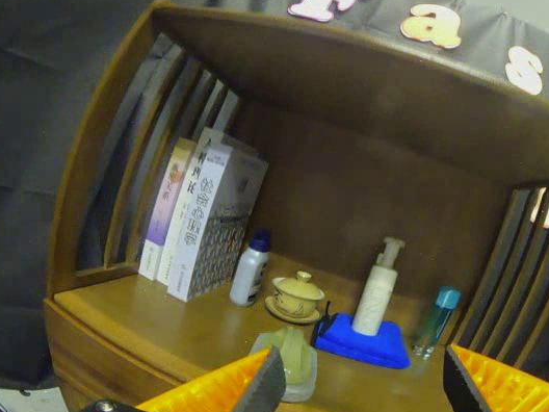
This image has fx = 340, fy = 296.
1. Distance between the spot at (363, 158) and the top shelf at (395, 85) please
25.9 cm
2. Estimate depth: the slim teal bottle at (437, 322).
Its depth is about 44.5 cm.
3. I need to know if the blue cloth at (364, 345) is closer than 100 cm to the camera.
Yes.
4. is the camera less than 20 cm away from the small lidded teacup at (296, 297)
No.
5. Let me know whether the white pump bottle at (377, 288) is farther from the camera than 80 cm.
No.
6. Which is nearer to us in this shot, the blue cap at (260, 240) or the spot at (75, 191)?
The spot at (75, 191), I think.
